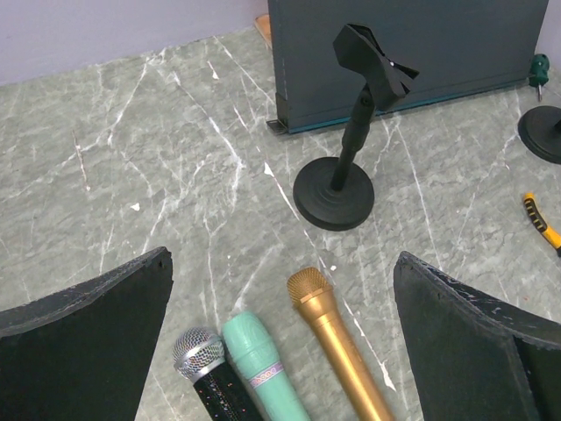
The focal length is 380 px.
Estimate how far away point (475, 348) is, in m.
0.081
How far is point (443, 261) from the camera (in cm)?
48.8
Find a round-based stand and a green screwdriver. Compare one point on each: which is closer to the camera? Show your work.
Round-based stand: pixel (336, 210), depth ≈ 48.9 cm
Green screwdriver: pixel (540, 61), depth ≈ 66.2 cm
Compare the depths: 48.9 < 66.2
Closer to the camera: round-based stand
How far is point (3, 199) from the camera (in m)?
0.459
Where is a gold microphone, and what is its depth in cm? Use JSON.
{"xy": [310, 289], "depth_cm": 40.4}
